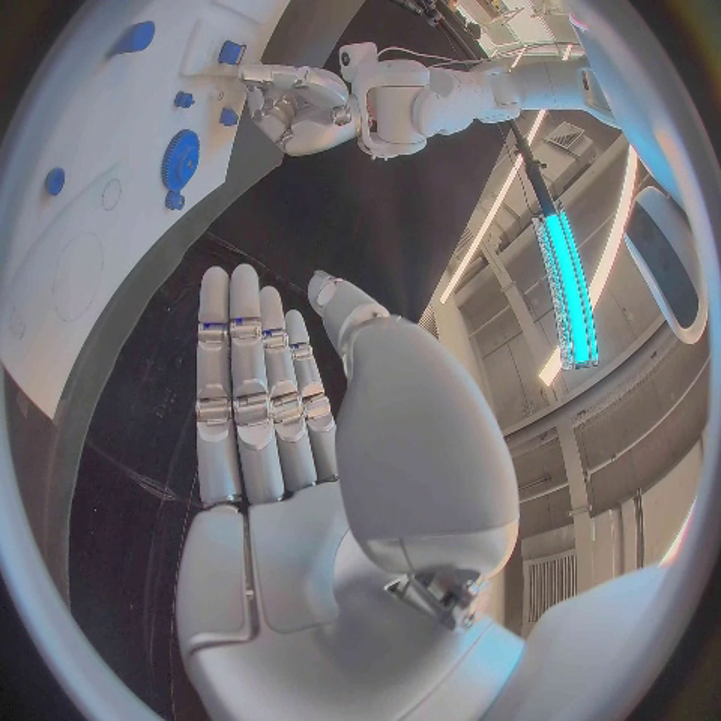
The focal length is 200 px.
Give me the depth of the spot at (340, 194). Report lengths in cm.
92.2 centimetres

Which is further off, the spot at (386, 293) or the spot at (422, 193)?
the spot at (386, 293)

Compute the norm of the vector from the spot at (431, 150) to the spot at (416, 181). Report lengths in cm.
18.1 centimetres

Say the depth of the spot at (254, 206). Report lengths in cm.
81.2 centimetres

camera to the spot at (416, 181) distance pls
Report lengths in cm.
96.5 centimetres

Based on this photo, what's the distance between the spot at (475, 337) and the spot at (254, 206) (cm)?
289.4 centimetres

